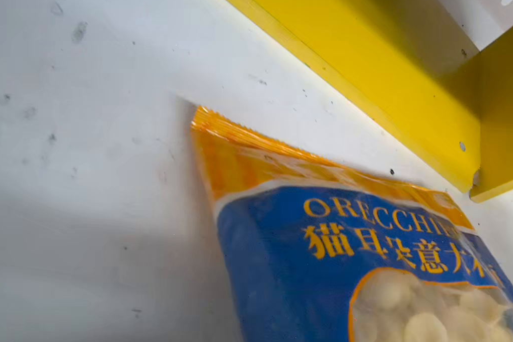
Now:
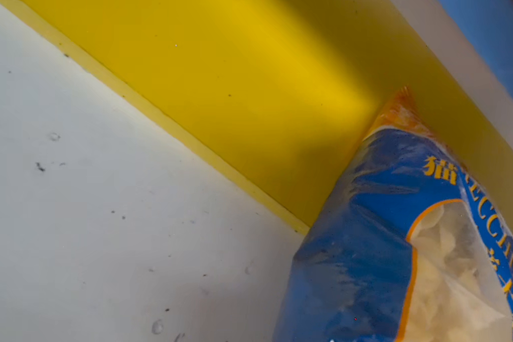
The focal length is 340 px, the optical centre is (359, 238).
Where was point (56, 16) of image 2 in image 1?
out of view
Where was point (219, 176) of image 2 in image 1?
out of view
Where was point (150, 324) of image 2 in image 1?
[48, 2]
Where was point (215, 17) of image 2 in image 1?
out of view
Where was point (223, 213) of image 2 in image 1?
out of view
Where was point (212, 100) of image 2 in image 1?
out of view
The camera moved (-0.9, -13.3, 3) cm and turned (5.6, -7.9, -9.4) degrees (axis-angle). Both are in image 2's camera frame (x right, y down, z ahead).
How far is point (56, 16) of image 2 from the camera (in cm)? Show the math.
In image 1: out of view, so can't triangulate
Depth ~ 14.0 cm
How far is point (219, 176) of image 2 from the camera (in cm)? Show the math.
In image 1: out of view, so can't triangulate
Depth ~ 17.3 cm
